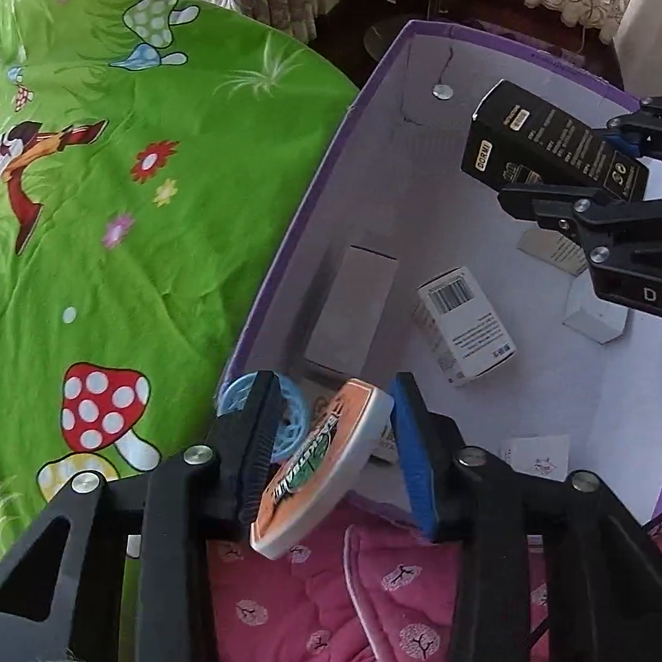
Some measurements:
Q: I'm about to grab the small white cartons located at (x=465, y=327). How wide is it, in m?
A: Approximately 0.048 metres.
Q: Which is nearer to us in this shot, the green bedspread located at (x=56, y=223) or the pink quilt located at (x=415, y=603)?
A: The pink quilt.
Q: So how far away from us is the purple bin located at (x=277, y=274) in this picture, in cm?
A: Approximately 17.5 centimetres.
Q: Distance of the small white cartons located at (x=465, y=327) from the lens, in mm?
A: Approximately 233 millimetres.
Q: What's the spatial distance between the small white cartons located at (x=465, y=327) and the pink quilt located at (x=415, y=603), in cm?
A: Approximately 16.5 centimetres.
